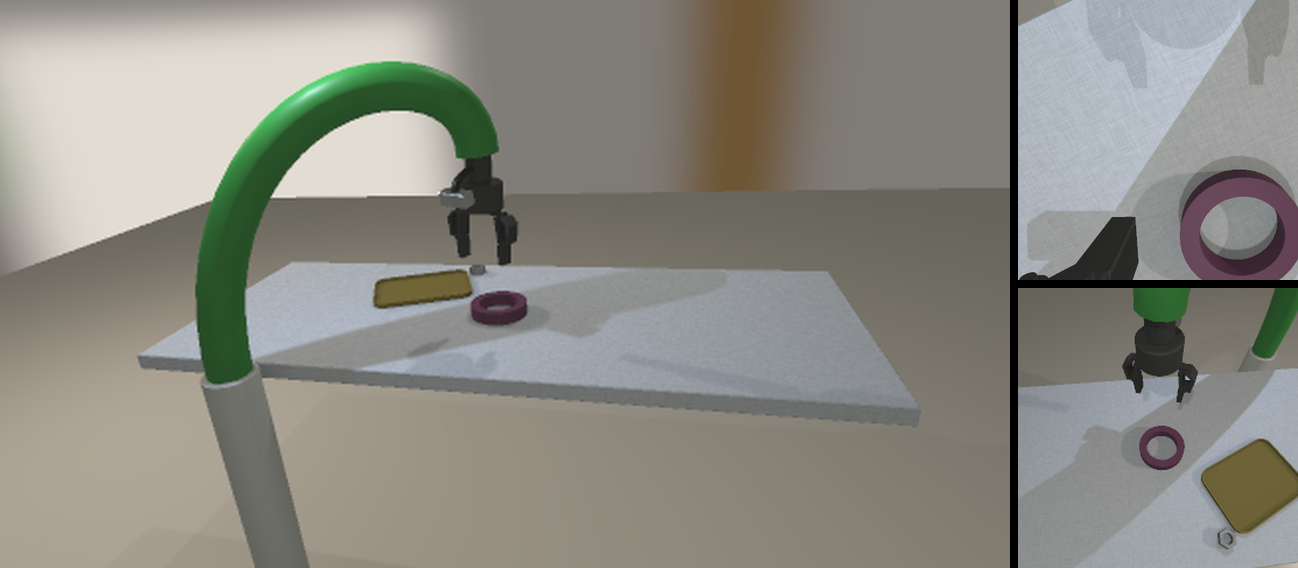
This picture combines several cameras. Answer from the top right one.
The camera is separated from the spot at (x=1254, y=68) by 232 mm.
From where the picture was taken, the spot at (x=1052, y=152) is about 270 mm away.
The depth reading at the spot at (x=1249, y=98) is 237 mm.
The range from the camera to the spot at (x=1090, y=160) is 267 mm.
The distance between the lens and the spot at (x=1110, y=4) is 239 mm.
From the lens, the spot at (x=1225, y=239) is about 264 mm away.
